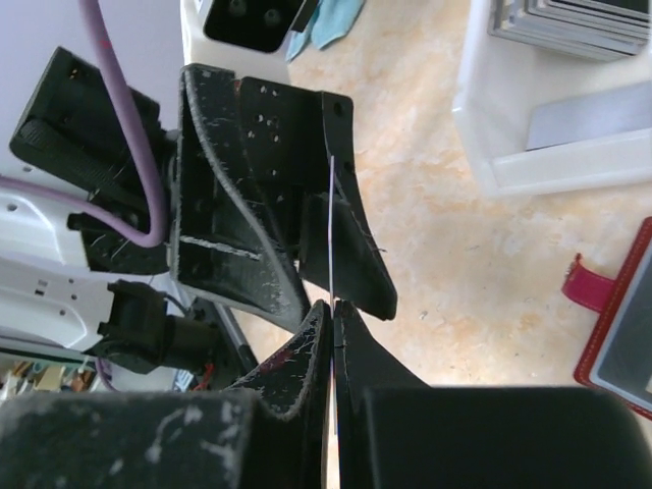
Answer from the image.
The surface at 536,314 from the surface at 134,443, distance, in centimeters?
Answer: 28.9 cm
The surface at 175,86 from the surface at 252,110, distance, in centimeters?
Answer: 55.7 cm
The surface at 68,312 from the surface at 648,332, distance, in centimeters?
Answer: 46.8 cm
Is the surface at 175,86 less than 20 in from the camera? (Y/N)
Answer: N
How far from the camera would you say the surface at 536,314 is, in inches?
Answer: 10.9 in
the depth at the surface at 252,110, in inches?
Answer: 8.6 in
